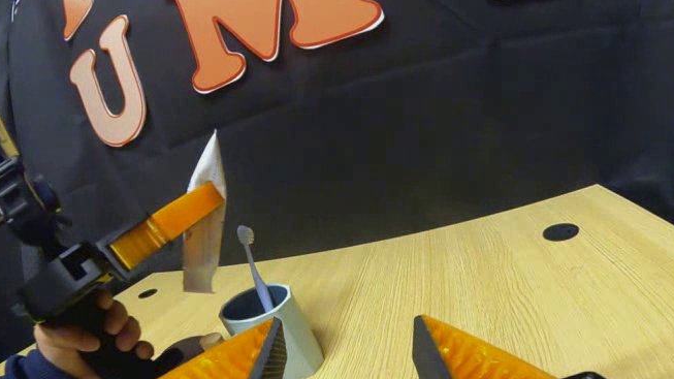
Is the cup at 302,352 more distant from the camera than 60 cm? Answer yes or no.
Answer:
no
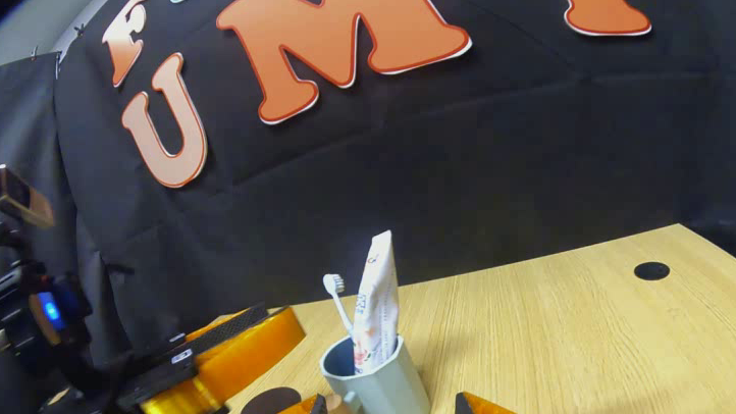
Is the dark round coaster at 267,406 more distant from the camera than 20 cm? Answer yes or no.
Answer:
yes
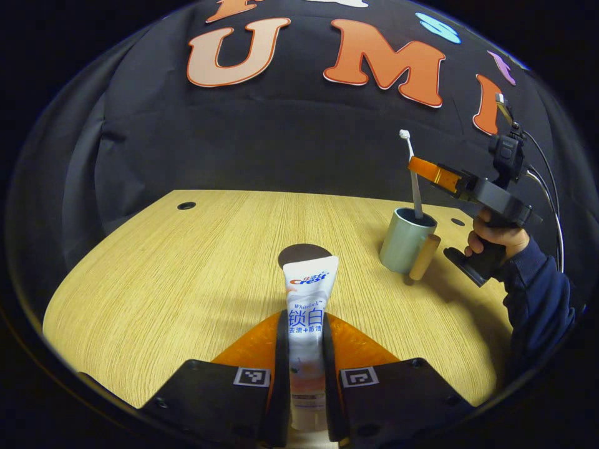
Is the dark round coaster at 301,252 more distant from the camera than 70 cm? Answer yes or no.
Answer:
no
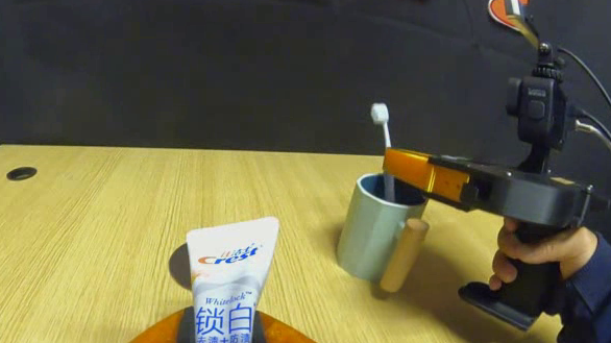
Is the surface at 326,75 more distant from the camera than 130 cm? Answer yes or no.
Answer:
no
